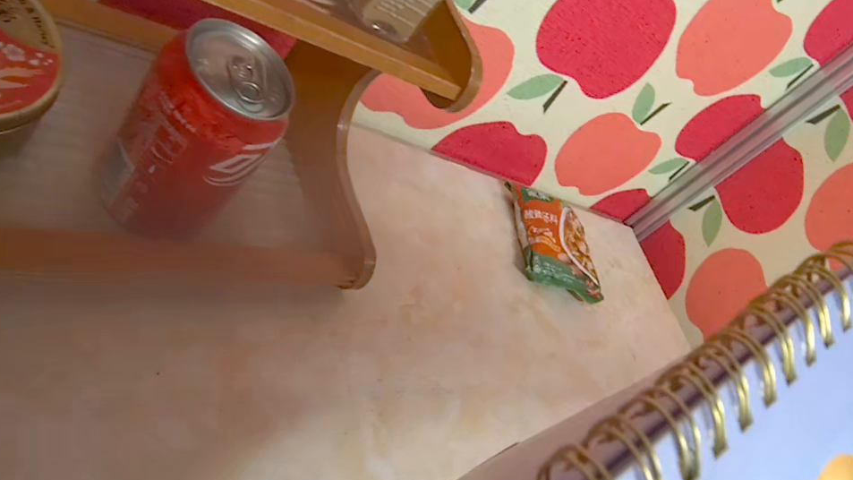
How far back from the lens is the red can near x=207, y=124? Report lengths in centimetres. ~27.4 centimetres.
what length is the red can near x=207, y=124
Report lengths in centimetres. ~11.8 centimetres.
